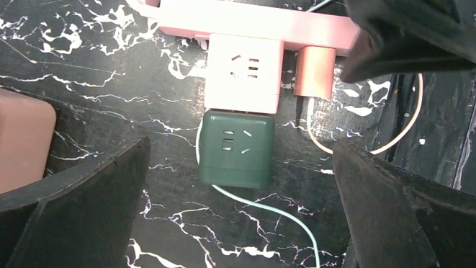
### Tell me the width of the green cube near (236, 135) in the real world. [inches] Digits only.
2.2

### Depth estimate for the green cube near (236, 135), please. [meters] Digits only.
0.240

